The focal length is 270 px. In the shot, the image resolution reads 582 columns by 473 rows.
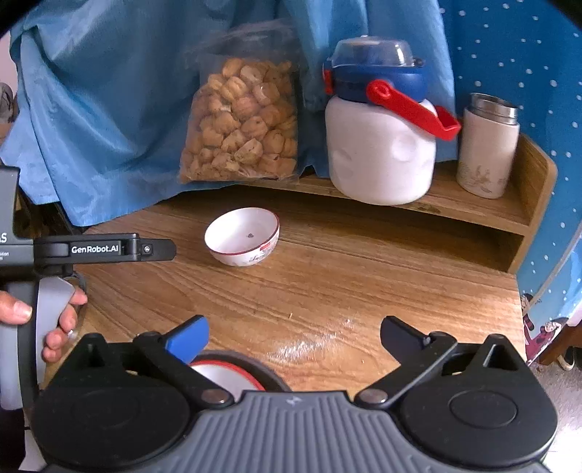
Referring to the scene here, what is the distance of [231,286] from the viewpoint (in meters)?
0.29

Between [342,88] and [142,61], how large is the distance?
1.034 feet

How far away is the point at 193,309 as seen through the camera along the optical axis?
27.0cm

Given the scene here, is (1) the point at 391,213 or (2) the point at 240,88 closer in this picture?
(2) the point at 240,88

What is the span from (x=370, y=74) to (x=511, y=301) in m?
0.27

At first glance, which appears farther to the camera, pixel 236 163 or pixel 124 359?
pixel 236 163

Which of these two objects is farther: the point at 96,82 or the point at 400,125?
the point at 96,82

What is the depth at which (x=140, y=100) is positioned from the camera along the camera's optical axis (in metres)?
0.34

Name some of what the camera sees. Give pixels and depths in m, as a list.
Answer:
- dark metal plate (269, 373): 0.156 m
- cream flask (487, 145): 0.209 m
- blue cloth (102, 108): 0.351 m
- red-rimmed white dish (226, 374): 0.162 m
- wooden worktop (346, 284): 0.274 m
- raised wooden shelf (473, 207): 0.236 m

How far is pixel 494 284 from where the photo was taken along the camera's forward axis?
240mm

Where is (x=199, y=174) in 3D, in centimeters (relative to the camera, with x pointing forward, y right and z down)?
(30.8, -11.6, -9.6)

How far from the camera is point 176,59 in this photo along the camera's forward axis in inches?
11.88

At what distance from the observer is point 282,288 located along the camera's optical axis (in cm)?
27.9

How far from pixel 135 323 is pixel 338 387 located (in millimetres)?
227

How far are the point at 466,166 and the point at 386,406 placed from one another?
0.29 m

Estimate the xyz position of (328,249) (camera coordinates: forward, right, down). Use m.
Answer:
(0.318, 0.040, -0.003)

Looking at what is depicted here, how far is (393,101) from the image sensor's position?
0.578ft

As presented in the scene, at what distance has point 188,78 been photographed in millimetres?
339
